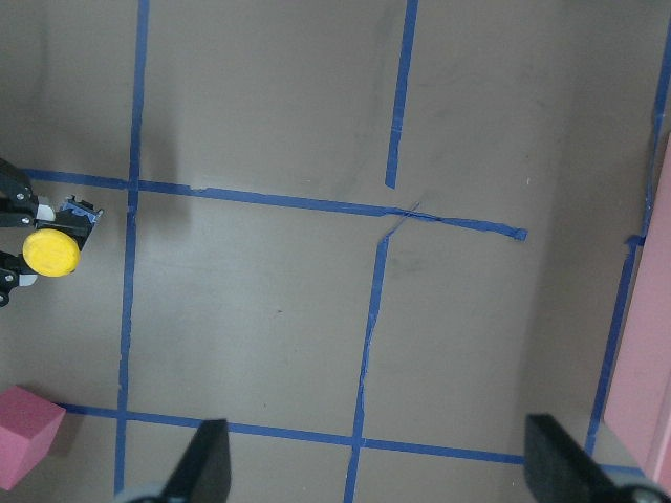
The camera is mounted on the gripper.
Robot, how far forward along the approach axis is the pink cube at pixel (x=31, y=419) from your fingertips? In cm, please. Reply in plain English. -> The fingertips would draw even with the pink cube at pixel (x=31, y=419) after a forward move of 29.2 cm.
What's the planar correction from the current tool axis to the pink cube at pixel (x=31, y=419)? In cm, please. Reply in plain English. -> The in-plane displacement from the gripper axis to the pink cube at pixel (x=31, y=419) amounts to 31.0 cm to the left and 13.5 cm down.
